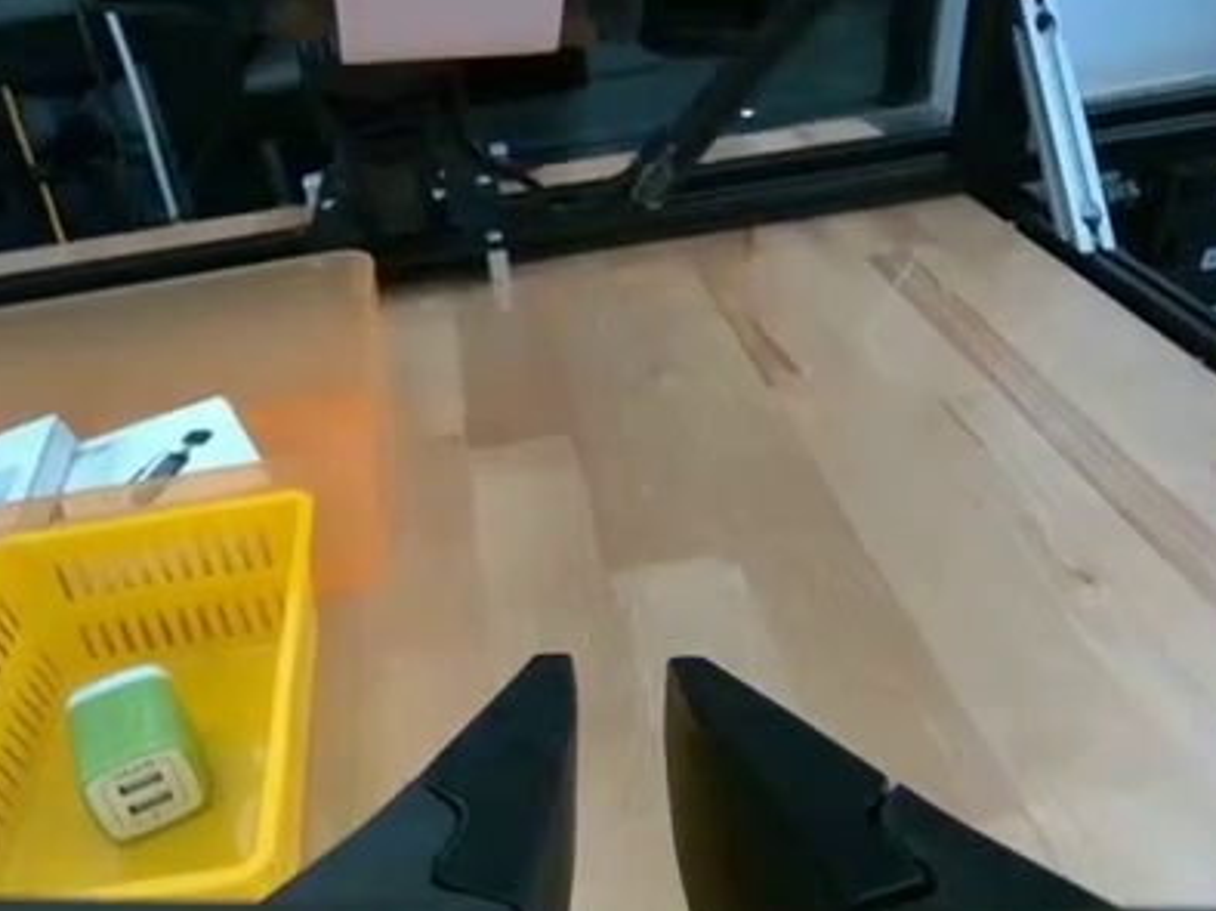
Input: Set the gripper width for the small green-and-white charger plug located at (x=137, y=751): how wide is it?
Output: about 3.2 centimeters
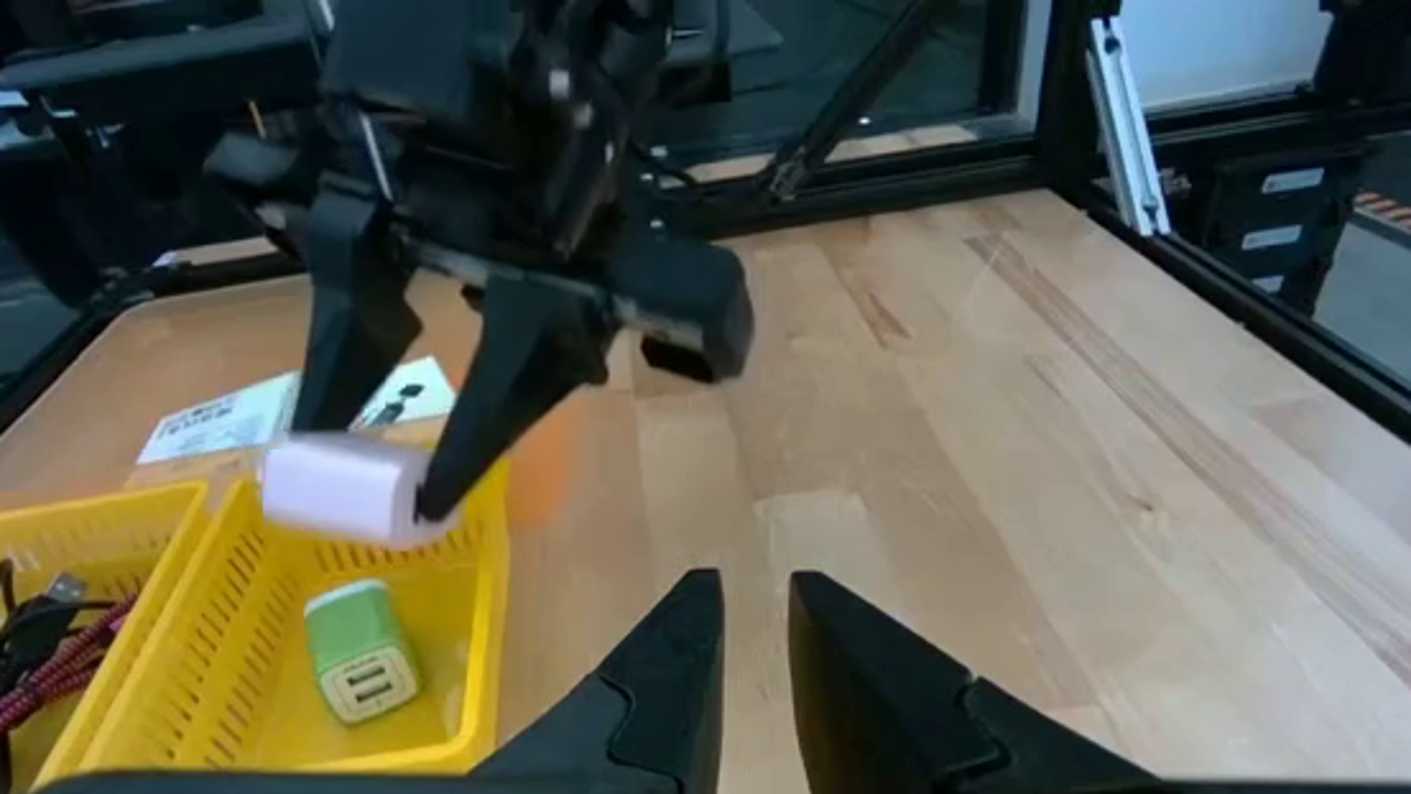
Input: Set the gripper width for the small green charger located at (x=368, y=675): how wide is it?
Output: about 2.9 centimeters
